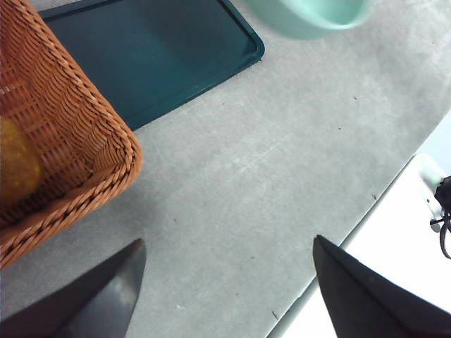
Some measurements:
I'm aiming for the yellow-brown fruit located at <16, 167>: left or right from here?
left
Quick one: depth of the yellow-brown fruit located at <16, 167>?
approx. 24.2cm
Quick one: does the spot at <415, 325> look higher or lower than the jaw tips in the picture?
lower
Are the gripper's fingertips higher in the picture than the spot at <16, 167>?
no
